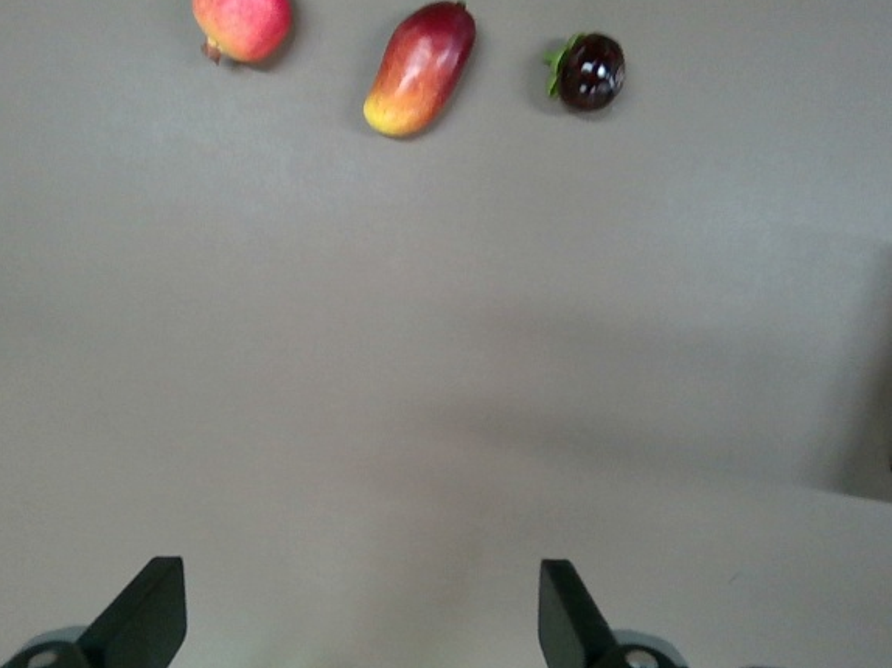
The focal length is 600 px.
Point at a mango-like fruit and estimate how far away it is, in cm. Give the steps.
Pixel: (428, 52)
Opposite edges: (386, 52), (456, 82)
Apparent span = √((456 − 386)² + (82 − 52)²) = 76 px
Physical span ≈ 6.4 cm
Depth = focal length × physical span / apparent span = 600 × 6.4 / 76 = 50.5 cm
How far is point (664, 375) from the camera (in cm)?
60.0
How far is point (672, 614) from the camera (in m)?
0.657
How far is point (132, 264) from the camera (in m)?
0.608
